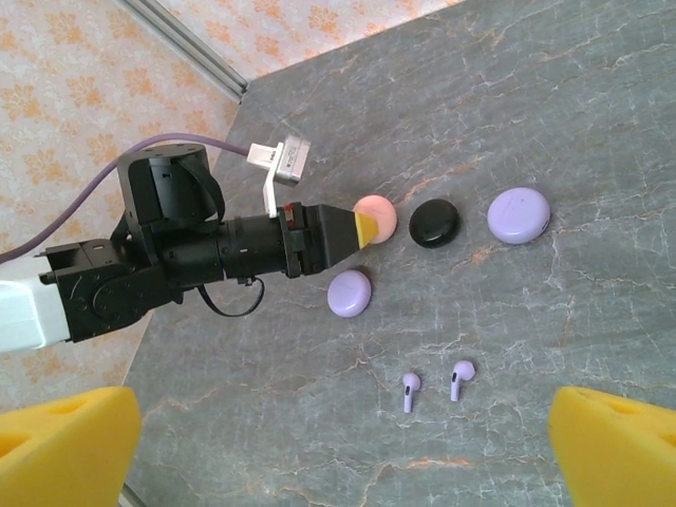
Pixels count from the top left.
Using column numbers that increase to the right, is the column of the earbud @ column 463, row 370 the bigger number compared with the purple disc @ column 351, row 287?
Answer:
Yes.
If this image were a map with north pointing down, which of the earbud @ column 463, row 370 or the purple disc would lie further north?
Answer:
The earbud.
Which of the earbud @ column 463, row 370 or the purple disc would come nearer the other if slid rightward in the camera's view?
Answer:
The purple disc.
